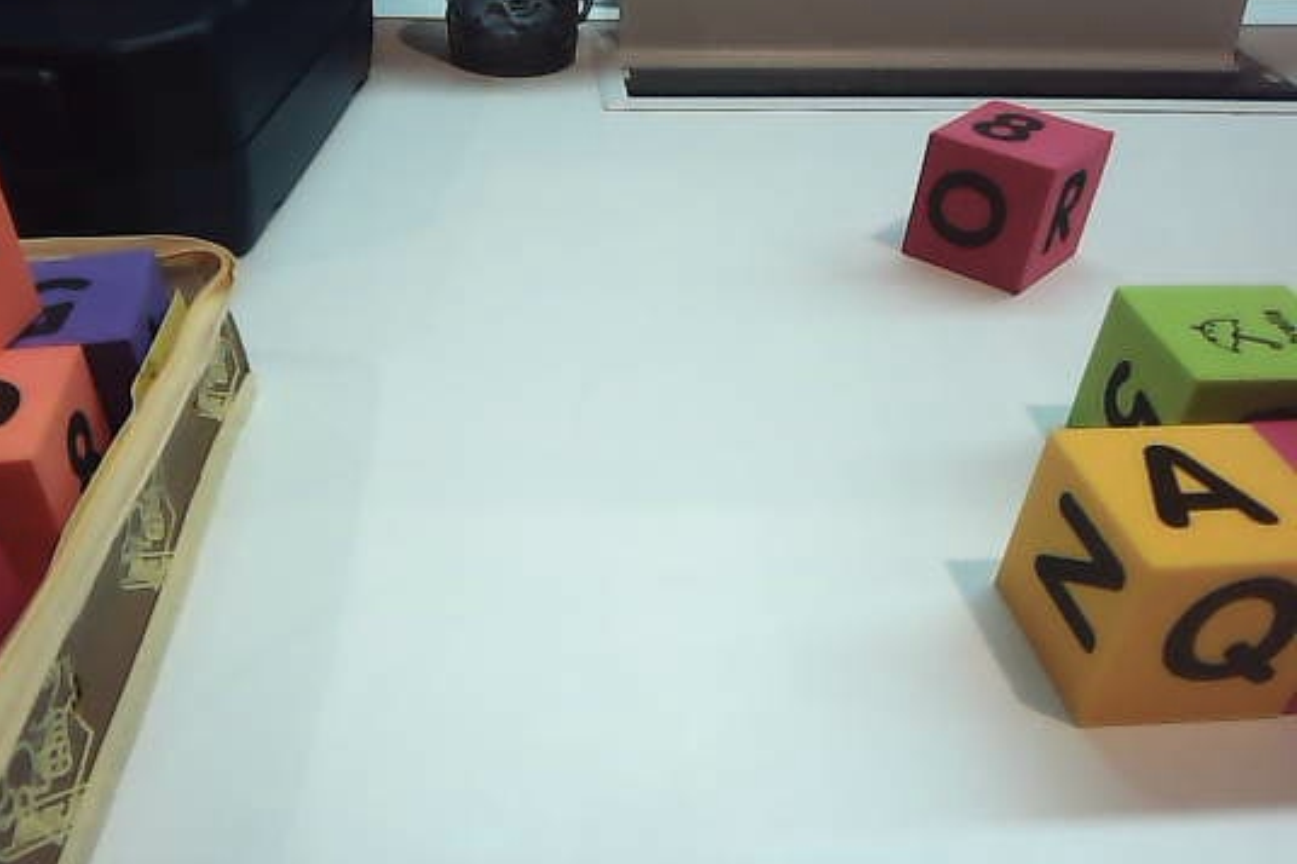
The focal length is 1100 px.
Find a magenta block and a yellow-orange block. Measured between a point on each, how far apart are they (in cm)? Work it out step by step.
Magenta block: at (1010, 170), depth ≈ 40.3 cm
Yellow-orange block: at (1148, 565), depth ≈ 23.0 cm
Gap across the image ≈ 13.8 cm
Depth gap = 40.3 - 23.0 = 17.3 cm
Distance = √(gap across the image² + depth gap²) = √(13.8² + 17.3²) = 22.1 cm
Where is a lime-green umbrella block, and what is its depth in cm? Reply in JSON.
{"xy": [1182, 352], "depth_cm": 29.6}
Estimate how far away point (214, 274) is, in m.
0.336
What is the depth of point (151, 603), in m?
0.278
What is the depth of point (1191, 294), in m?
0.322
